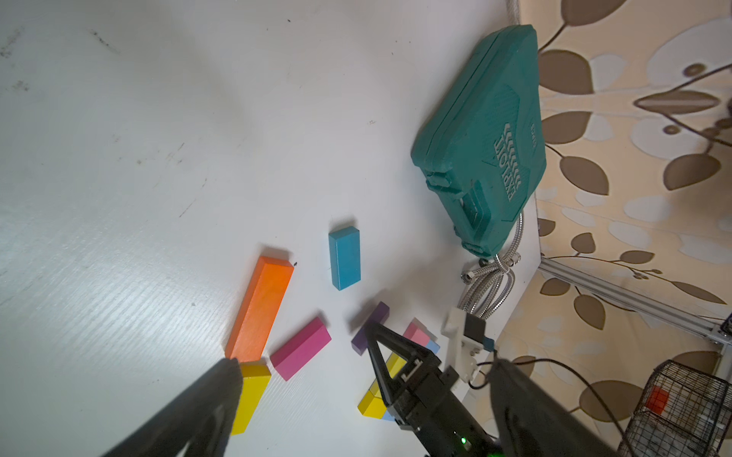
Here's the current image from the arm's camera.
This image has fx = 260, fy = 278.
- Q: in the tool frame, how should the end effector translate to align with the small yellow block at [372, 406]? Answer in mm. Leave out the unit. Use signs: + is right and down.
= (+11, +320)
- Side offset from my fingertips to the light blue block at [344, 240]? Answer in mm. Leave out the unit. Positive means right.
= -21
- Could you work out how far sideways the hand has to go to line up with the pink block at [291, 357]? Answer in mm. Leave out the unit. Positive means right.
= -75
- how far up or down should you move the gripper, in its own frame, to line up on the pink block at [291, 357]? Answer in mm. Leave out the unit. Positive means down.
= +139
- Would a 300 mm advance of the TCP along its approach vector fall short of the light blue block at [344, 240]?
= no
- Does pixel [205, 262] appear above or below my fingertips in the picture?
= above
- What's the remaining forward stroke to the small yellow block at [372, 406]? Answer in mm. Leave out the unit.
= 171
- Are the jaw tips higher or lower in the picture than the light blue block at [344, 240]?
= lower
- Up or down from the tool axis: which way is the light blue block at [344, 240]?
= down
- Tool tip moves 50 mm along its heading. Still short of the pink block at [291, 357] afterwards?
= yes
